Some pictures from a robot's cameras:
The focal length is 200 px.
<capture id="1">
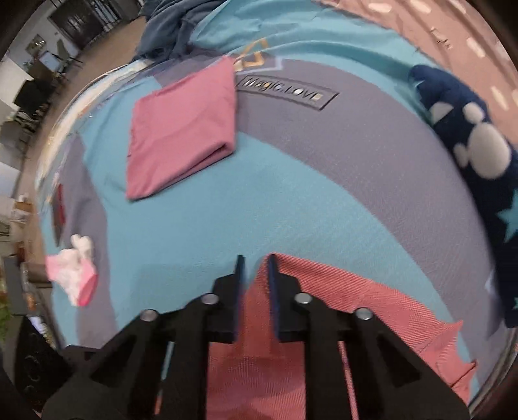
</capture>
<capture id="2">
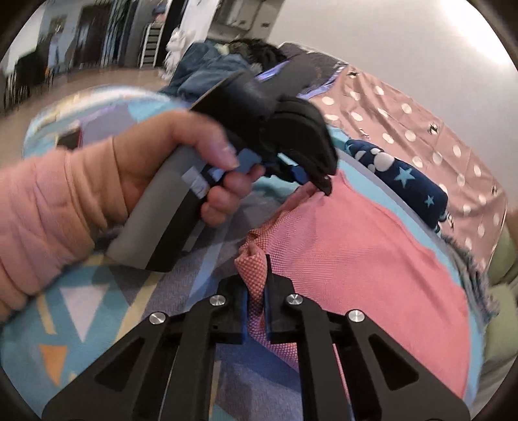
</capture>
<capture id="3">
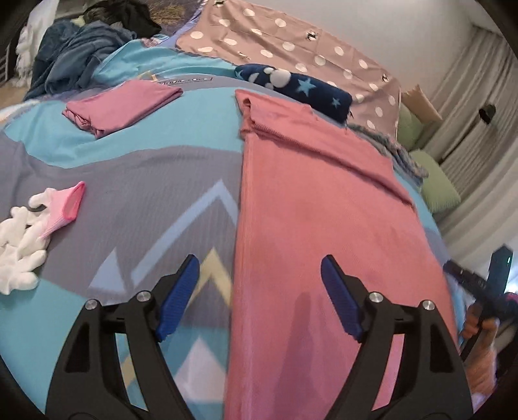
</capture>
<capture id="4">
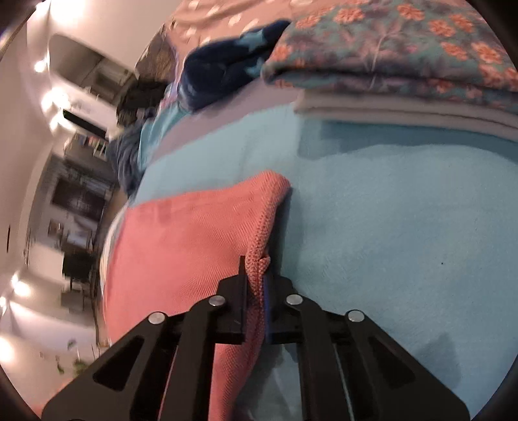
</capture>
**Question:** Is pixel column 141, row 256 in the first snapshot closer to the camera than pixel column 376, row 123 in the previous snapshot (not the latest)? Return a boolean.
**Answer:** true

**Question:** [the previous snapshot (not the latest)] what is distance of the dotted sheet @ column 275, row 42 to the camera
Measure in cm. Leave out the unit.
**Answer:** 82.9

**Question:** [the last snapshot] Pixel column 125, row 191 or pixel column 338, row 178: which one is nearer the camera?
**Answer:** pixel column 338, row 178

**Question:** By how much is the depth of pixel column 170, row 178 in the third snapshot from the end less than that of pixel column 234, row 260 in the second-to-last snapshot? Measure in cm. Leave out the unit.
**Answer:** 2.7

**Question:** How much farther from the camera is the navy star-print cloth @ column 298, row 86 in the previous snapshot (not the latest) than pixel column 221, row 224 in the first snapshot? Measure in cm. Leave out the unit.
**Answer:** 31.9

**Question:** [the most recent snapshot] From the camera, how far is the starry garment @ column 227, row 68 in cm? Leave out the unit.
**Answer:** 23.8

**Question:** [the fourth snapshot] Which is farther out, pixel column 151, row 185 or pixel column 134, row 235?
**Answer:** pixel column 151, row 185

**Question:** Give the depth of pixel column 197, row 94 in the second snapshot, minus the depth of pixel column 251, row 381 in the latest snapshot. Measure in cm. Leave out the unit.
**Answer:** 56.1

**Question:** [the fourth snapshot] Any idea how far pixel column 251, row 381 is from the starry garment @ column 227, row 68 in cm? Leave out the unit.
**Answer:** 35.5

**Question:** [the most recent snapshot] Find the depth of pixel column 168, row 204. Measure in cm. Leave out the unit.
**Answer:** 22.3

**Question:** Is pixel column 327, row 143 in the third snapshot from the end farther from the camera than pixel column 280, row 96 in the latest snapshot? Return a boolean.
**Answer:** false

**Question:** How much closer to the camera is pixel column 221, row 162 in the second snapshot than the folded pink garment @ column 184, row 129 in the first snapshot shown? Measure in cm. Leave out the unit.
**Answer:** 12.9

